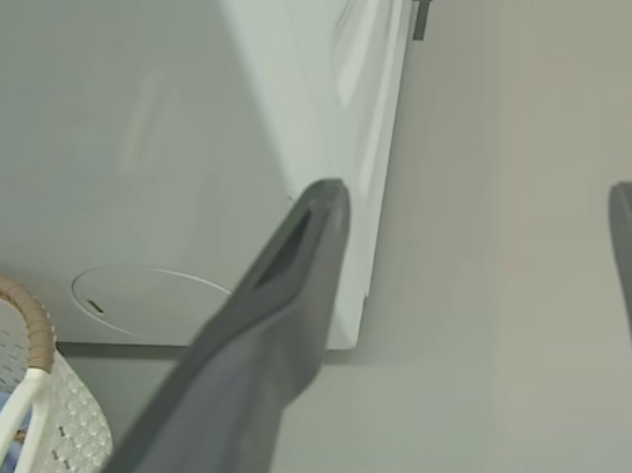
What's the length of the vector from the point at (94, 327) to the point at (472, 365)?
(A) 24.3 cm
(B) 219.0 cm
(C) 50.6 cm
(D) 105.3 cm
A
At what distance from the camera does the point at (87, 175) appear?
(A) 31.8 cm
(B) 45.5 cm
A
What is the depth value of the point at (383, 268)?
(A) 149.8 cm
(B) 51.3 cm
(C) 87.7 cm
B
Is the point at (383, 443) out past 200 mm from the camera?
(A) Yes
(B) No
A
